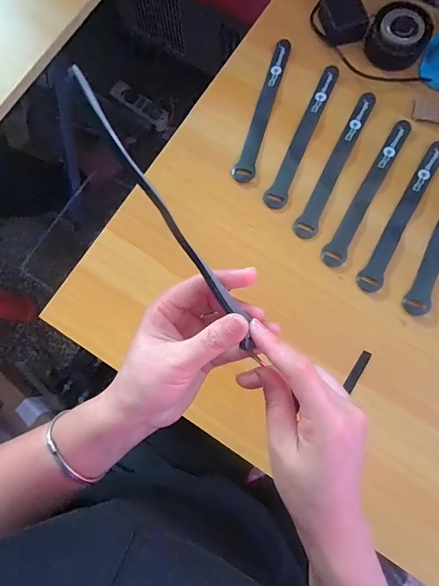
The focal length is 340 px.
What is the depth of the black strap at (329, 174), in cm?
40.3
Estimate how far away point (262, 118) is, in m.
0.418
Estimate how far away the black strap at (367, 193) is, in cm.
39.4
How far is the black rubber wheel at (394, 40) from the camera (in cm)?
42.5
